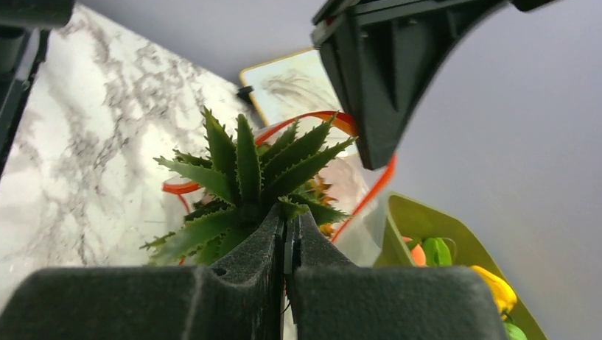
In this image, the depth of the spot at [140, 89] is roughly 0.482 metres.
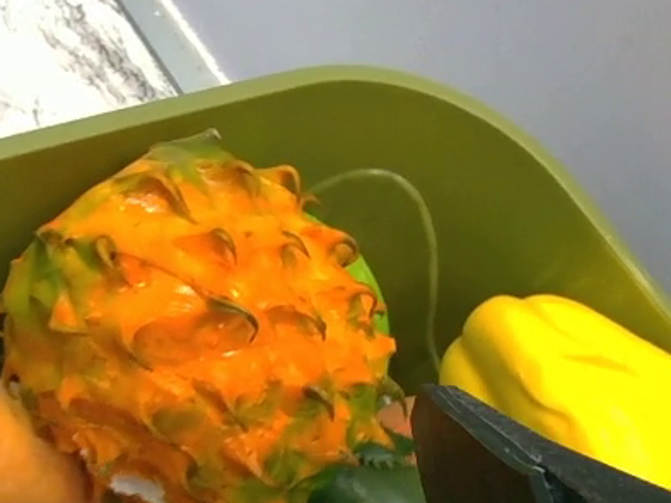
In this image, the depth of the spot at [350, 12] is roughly 0.379 metres.
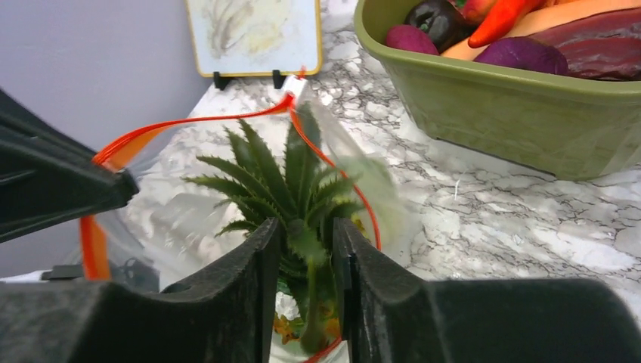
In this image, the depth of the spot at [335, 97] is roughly 0.505 metres.
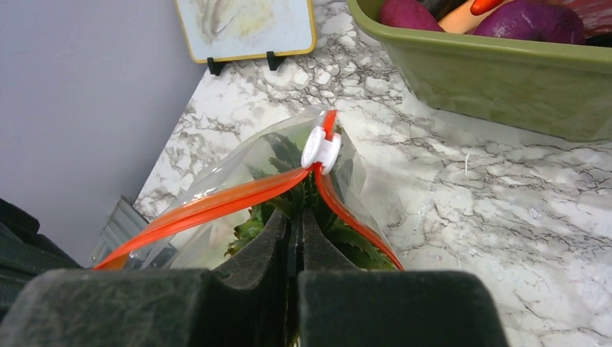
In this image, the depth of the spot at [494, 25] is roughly 0.241 metres.
